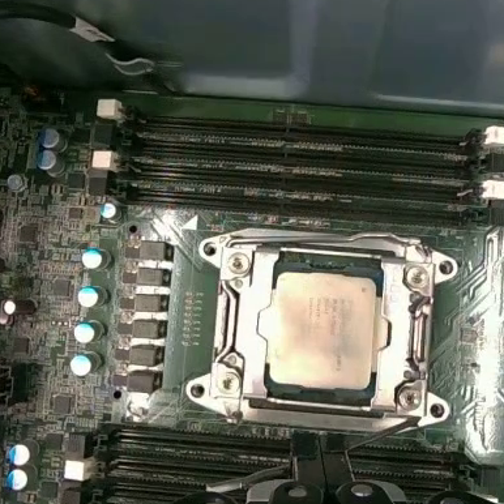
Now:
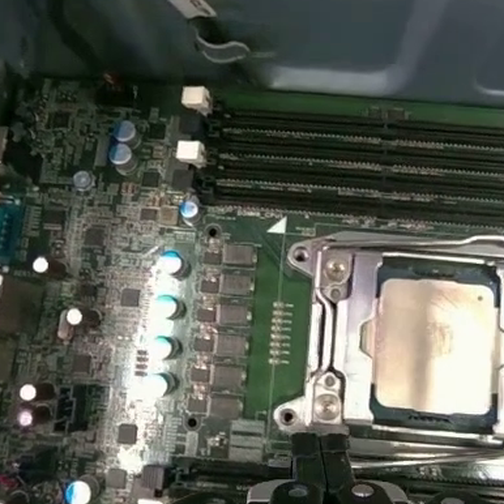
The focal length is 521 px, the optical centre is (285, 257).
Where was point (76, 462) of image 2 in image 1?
[20, 428]
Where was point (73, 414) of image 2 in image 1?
[12, 390]
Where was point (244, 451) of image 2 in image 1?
[161, 418]
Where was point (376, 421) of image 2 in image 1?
[270, 394]
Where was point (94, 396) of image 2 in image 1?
[33, 373]
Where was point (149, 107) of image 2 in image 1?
[75, 113]
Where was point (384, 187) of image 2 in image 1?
[285, 187]
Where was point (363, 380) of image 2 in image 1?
[260, 360]
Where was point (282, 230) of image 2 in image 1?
[194, 227]
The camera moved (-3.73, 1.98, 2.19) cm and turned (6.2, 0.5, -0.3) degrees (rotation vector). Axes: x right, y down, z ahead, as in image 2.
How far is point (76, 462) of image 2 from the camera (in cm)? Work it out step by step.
Same point in image 1: (20, 428)
Lens distortion: small
Corrected for the turn = (20, 428) rotated by (-6.2, -0.5, 0.3) degrees = (2, 492)
Parallax in x = 2 − 76 = -74 px
Pixels from centre = 2 − 285 = -283 px
Depth = (focal length × move right − pixels from centre × move ahead) / parallax = (521 × (-3.73) − (-283) × 2.19) / (-74) = (-1943.33 − (-619.77)) / (-74) = -1323.56 / (-74) = 17.9 cm
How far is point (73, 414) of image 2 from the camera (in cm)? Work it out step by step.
Same point in image 1: (12, 390)
Lens distortion: small
Corrected for the turn = (12, 390) rotated by (-6.2, -0.5, 0.3) degrees = (-4, 451)
Parallax in x = -4 − 73 = -77 px
Pixels from centre = -4 − 285 = -289 px
Depth = (focal length × move right − pixels from centre × move ahead) / parallax = (521 × (-3.73) − (-289) × 2.19) / (-77) = (-1943.33 − (-632.91)) / (-77) = -1310.42 / (-77) = 17.0 cm
